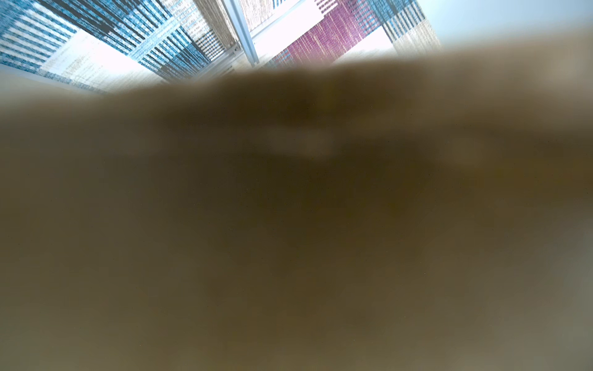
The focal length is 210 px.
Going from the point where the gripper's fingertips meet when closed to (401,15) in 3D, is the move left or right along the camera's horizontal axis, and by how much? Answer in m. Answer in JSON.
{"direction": "right", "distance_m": 0.395}

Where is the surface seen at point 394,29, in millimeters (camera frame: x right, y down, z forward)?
(375, -473, 701)

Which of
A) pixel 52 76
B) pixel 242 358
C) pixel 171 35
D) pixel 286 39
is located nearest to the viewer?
pixel 242 358

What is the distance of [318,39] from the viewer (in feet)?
2.350

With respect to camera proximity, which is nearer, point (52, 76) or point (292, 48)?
point (52, 76)

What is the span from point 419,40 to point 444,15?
8.2cm

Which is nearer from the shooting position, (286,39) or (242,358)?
(242,358)

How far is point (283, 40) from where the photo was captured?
717mm

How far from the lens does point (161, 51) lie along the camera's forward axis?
1.807 feet

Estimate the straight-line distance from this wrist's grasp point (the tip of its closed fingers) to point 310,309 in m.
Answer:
0.049

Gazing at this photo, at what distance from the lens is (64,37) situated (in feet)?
1.253

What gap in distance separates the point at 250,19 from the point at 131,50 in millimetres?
347

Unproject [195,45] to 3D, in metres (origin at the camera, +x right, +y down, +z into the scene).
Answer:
(-0.260, -0.369, 0.612)

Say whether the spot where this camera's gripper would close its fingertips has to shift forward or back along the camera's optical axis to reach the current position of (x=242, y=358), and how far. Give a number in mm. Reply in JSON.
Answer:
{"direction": "back", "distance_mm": 46}

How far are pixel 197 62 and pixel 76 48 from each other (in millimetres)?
321

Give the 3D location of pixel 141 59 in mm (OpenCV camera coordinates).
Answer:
(-368, -287, 534)

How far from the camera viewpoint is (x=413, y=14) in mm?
691

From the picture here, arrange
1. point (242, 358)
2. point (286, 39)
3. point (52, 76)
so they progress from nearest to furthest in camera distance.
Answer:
point (242, 358)
point (52, 76)
point (286, 39)

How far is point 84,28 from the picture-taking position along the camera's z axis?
0.393 metres

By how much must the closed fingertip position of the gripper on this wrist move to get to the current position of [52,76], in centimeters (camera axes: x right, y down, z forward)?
(-47.3, -24.6, 32.8)

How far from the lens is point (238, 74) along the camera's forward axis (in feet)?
0.221

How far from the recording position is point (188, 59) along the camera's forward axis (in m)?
0.642

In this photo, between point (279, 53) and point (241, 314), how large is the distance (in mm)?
808

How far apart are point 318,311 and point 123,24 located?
612mm

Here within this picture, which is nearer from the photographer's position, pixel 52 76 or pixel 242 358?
pixel 242 358

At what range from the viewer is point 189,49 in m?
0.608
